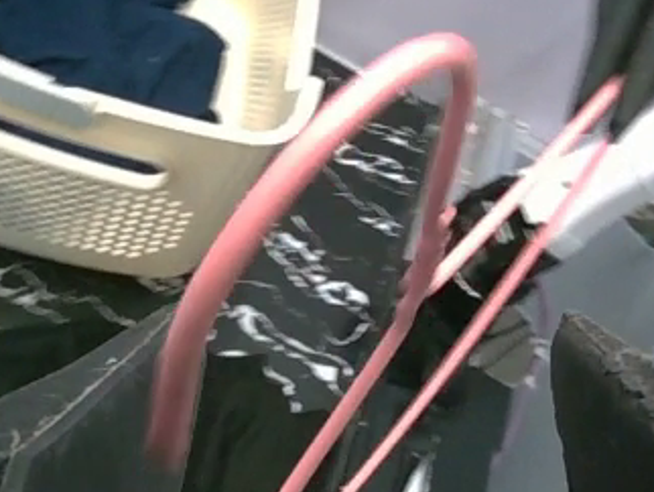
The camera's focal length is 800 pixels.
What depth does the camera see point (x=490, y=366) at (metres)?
0.698 metres
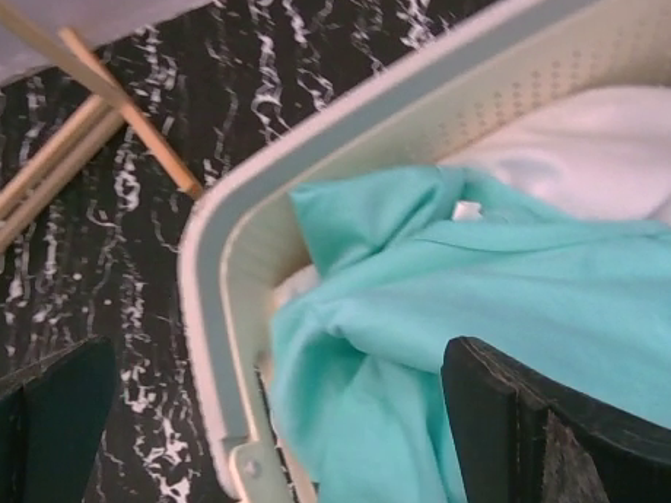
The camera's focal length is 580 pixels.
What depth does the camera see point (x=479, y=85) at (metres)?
0.280 metres
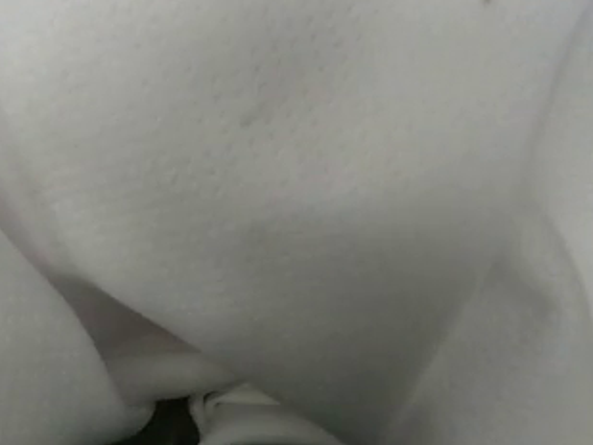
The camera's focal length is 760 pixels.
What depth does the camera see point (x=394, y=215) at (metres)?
0.116 metres
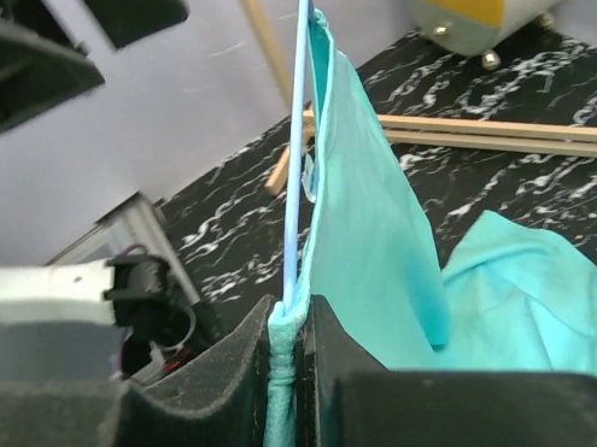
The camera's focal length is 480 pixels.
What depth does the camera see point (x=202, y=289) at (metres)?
0.692 metres
